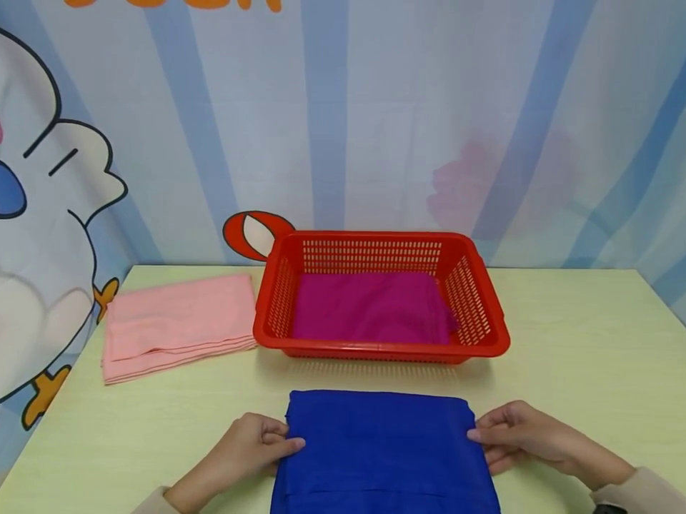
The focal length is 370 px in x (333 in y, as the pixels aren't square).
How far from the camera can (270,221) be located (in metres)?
0.66

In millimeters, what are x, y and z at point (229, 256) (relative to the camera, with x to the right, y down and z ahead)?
(-232, -1, 735)

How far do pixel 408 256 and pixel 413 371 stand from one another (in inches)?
9.41

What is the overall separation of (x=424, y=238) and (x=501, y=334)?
0.762ft

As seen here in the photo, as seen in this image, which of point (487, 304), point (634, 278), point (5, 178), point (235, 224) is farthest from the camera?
point (634, 278)

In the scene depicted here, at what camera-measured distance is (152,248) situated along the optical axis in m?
0.70

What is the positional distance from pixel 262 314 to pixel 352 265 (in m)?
0.23

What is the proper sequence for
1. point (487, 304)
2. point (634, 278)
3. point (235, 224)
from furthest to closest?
point (634, 278) > point (235, 224) > point (487, 304)

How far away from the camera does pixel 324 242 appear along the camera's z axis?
0.70m

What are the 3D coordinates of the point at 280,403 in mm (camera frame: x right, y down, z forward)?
(-92, 238, 537)

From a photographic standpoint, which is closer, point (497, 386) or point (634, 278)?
point (497, 386)

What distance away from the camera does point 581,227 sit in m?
0.69

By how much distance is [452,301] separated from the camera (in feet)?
2.16

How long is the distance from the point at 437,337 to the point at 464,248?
0.17m

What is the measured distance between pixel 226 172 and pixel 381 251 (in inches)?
12.75

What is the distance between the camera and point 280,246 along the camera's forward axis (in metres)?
0.64

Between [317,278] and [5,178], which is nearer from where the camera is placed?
[5,178]

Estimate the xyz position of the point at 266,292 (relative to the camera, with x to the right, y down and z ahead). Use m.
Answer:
(-0.118, 0.059, 0.554)

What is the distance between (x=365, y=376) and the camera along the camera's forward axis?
576 mm

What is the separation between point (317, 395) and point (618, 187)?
1.916 ft

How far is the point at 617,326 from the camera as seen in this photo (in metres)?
0.64

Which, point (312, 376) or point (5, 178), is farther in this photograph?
point (312, 376)

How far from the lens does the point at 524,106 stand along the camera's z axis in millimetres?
511
